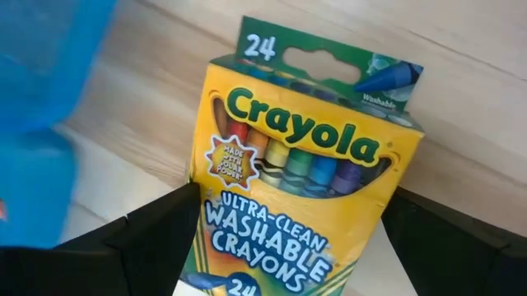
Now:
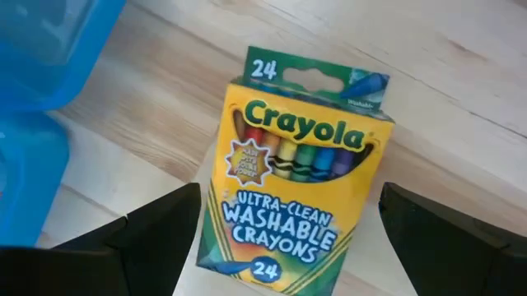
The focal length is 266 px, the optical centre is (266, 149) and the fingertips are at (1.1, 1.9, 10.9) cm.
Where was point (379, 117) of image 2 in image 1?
[402, 122]
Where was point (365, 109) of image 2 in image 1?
[384, 109]
